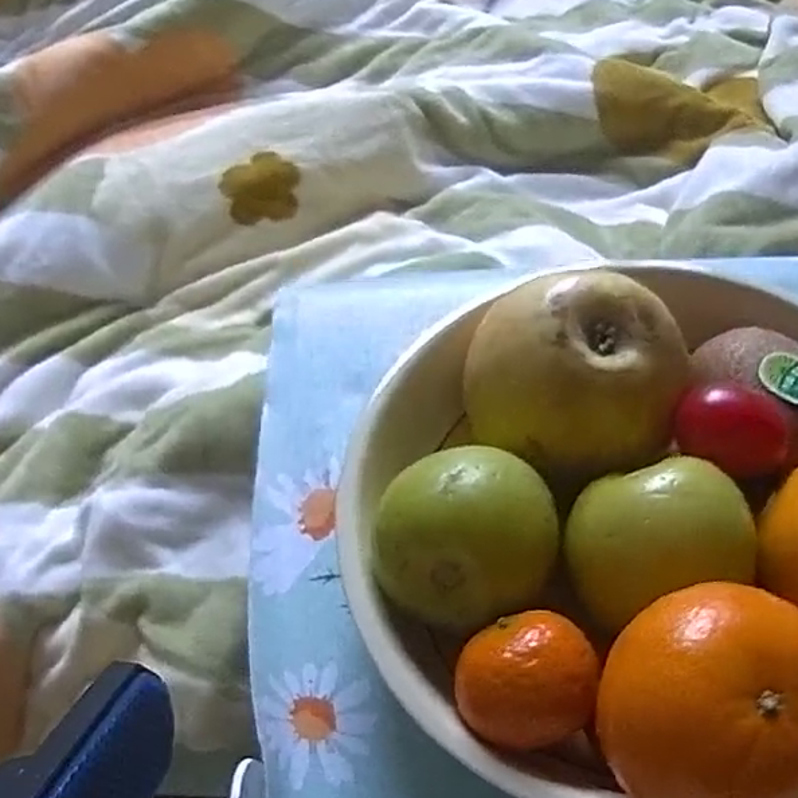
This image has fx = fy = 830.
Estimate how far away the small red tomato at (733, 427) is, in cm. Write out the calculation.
Actual span ~ 3.6 cm
Edges: (683, 402), (788, 455)
Apparent span = sqrt((788 - 683)**2 + (455 - 402)**2) = 118 px
Depth = focal length * actual span / apparent span = 830 * 3.6 / 118 = 25.3 cm
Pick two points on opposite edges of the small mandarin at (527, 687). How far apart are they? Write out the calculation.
Actual span ~ 3.6 cm
Edges: (527, 611), (527, 752)
Apparent span = 752 - 611 = 141 px
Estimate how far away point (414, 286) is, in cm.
34.8
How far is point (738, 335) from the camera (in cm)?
27.6
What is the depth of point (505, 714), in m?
0.19
